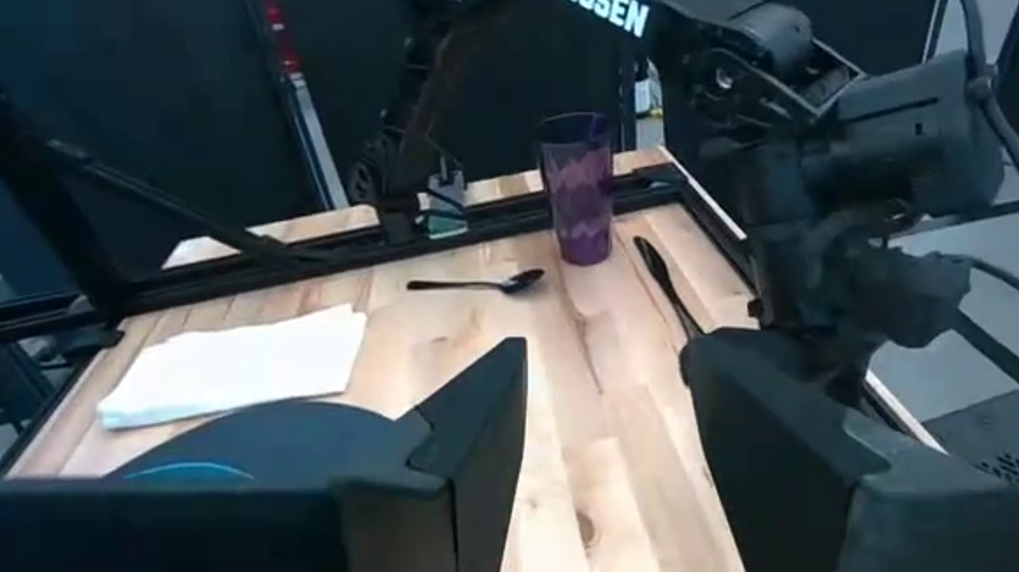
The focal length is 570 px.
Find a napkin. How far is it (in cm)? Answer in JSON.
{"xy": [206, 372], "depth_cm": 58.6}
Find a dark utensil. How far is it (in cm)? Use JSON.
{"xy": [653, 262], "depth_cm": 65.1}
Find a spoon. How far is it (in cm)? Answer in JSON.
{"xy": [525, 279], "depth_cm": 64.0}
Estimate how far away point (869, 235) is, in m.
0.319
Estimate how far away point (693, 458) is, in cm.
43.2
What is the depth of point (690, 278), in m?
0.619
